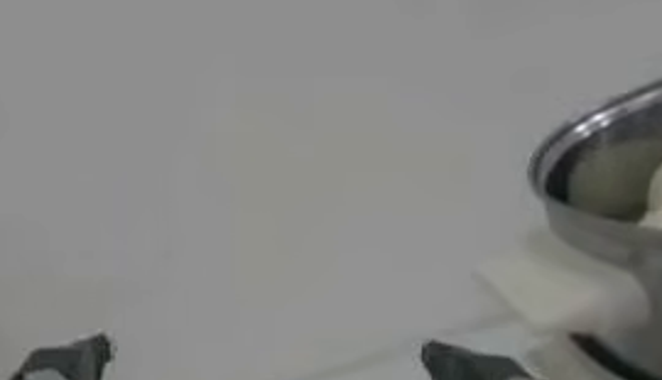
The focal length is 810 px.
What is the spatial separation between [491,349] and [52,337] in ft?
1.25

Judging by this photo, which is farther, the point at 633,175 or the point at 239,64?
the point at 239,64

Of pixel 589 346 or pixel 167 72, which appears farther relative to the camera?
pixel 167 72

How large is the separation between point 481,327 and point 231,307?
22.0 cm

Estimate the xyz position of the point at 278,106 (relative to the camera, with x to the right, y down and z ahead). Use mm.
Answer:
(-46, -71, 682)

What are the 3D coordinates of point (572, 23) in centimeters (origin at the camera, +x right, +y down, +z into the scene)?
(19.9, -14.0, 69.3)

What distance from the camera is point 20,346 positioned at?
697mm

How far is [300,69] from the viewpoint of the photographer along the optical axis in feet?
2.23

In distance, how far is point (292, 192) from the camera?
698 mm

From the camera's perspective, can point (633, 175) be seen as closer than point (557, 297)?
No

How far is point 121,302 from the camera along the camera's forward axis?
27.53 inches

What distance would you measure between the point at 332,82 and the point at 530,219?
212 mm

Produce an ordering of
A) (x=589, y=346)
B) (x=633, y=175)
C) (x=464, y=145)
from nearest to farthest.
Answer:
(x=589, y=346)
(x=633, y=175)
(x=464, y=145)

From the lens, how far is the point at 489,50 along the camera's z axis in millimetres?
692

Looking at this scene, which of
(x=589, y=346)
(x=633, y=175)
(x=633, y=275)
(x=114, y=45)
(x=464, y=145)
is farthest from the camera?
(x=464, y=145)

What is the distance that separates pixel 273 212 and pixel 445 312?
17.7 cm

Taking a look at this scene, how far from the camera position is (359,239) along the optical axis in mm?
712

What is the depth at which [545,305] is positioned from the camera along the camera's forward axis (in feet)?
1.14

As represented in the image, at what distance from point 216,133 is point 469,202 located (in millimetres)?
226

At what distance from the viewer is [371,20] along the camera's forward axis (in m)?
0.68

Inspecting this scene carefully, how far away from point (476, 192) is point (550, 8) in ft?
0.54

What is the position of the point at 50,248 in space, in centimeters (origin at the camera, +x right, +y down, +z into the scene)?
(-24.5, 5.1, 68.3)

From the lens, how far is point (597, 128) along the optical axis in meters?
0.49
